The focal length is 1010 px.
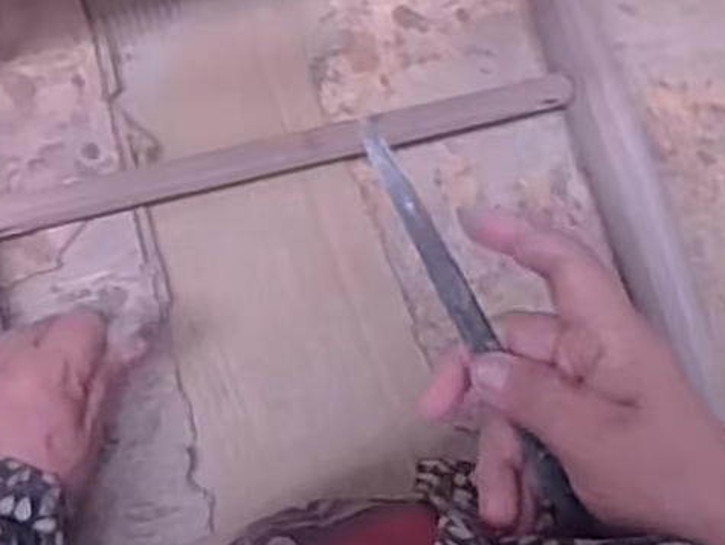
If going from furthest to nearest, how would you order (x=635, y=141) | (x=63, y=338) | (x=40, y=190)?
(x=635, y=141), (x=40, y=190), (x=63, y=338)

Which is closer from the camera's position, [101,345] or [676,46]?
[101,345]

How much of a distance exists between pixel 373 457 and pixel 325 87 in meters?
0.236

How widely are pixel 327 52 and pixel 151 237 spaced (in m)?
0.170

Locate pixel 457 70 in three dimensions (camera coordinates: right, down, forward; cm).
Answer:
(6.3, -13.5, 67.2)

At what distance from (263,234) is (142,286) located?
7.7cm

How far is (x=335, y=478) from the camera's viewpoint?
592mm

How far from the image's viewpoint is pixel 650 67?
710mm

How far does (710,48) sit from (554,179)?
0.549 ft

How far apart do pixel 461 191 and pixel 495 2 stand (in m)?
0.143

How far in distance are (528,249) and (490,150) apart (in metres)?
0.312

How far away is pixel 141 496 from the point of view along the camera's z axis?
1.828 ft

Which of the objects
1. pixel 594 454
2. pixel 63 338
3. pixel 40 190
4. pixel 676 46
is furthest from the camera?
pixel 676 46

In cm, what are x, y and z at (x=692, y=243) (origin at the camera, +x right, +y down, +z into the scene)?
(22.8, -2.0, 68.7)

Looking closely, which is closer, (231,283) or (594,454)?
(594,454)

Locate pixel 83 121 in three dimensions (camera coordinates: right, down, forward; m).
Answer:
(-0.163, -0.088, 0.595)

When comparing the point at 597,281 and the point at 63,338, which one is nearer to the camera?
the point at 597,281

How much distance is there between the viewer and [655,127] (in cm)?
69.6

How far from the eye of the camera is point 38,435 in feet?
1.527

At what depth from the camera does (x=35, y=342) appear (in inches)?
19.05

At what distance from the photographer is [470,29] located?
0.684 metres

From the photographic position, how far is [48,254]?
571 mm

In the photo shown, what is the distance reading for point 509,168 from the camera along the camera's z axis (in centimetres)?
66.4
